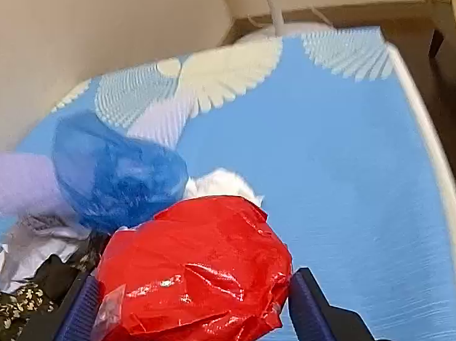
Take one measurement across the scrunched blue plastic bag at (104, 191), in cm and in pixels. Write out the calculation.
True size ~ 6.2 cm
Opposite edges: (88, 226), (130, 138)
Size in the image = sqrt((130 - 88)**2 + (226 - 138)**2) = 98 px
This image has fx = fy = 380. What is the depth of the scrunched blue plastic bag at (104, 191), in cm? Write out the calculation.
Distance = focal length * true size / size in the image = 380 * 6.2 / 98 = 24.0 cm
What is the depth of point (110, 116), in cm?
44.8
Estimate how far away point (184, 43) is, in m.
0.99
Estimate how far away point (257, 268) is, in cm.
11.9
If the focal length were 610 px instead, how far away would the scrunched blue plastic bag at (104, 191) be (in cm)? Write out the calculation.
Distance = focal length * true size / size in the image = 610 * 6.2 / 98 = 38.6 cm
